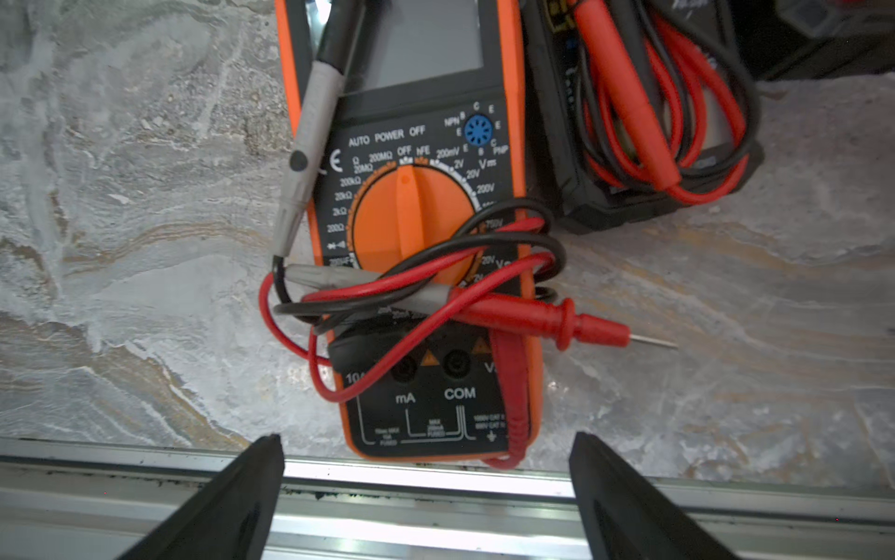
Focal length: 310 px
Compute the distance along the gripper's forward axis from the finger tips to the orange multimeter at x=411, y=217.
0.035 m
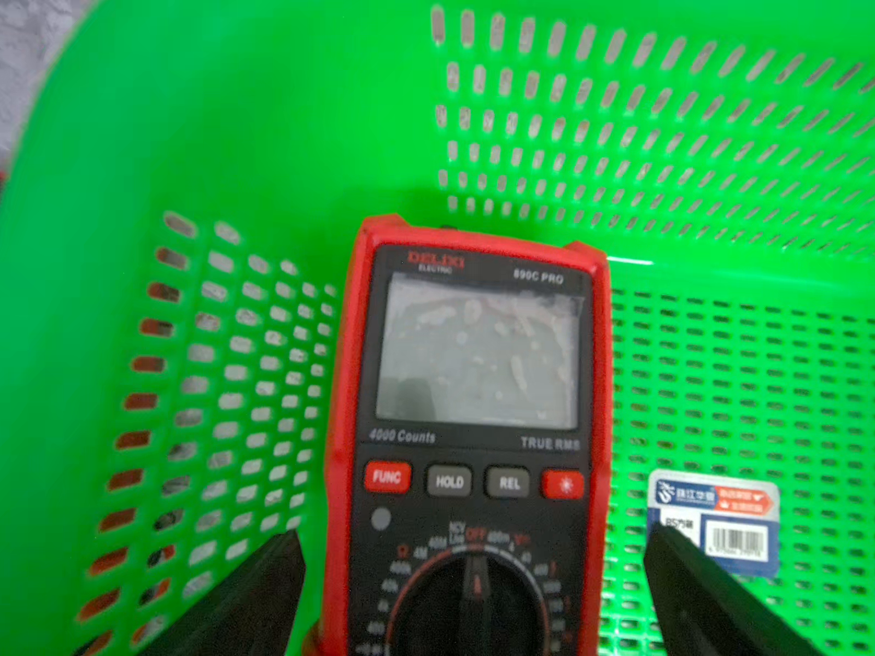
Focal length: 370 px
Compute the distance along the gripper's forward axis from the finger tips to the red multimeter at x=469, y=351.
0.026 m
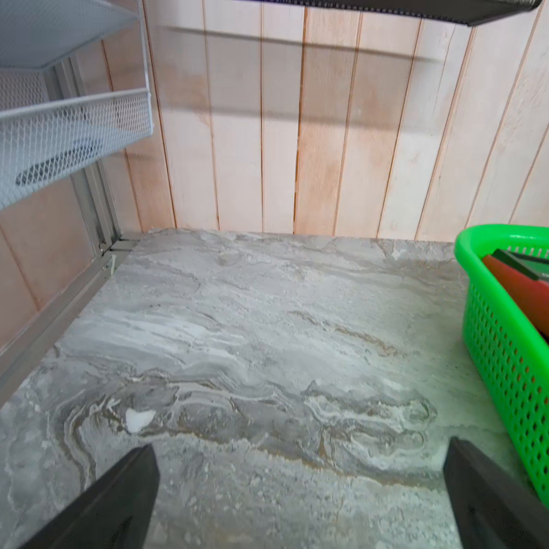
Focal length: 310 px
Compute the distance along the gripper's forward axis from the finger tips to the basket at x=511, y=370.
0.099 m
